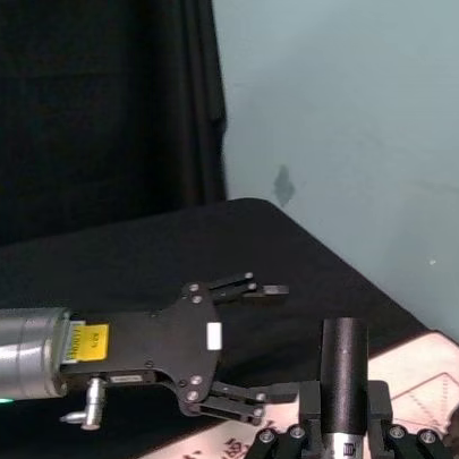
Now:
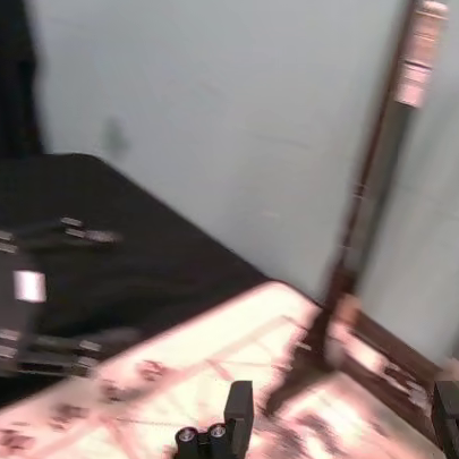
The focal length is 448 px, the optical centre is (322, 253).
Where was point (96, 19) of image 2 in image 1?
[274, 82]
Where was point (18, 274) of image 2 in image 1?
[205, 326]
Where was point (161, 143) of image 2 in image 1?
[325, 190]
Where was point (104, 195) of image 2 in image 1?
[273, 238]
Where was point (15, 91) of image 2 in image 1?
[206, 146]
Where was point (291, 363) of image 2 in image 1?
[448, 427]
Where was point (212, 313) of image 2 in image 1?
[369, 362]
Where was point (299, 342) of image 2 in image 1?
out of view
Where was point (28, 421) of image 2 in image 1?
[205, 451]
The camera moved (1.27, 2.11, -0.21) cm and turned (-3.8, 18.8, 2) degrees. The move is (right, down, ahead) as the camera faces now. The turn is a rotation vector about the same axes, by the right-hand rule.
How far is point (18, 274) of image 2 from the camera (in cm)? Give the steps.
Match in image 1: (205, 326)
Lens distortion: small
With the camera's turn undone = (205, 326) rotated by (3.8, -18.8, -2) degrees = (31, 312)
Parallax in y = 312 − 274 = 38 px
Pixels from centre = 312 − 253 = 59 px
Depth = (focal length × move down − pixels from centre × move ahead) ÷ parallax = (448 × 2.11 − 59 × (-0.21)) ÷ 38 = (945.28 − (-12.39)) ÷ 38 = 957.67 ÷ 38 = 25.2 cm
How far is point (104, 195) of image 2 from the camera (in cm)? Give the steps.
Match in image 1: (273, 238)
Lens distortion: small
With the camera's turn undone = (273, 238) rotated by (3.8, -18.8, -2) degrees = (111, 210)
Parallax in y = 210 − 195 = 15 px
Pixels from centre = 210 − 253 = -43 px
Depth = (focal length × move down − pixels from centre × move ahead) ÷ parallax = (448 × 2.11 − (-43) × (-0.21)) ÷ 15 = (945.28 − 9.03) ÷ 15 = 936.25 ÷ 15 = 62.4 cm
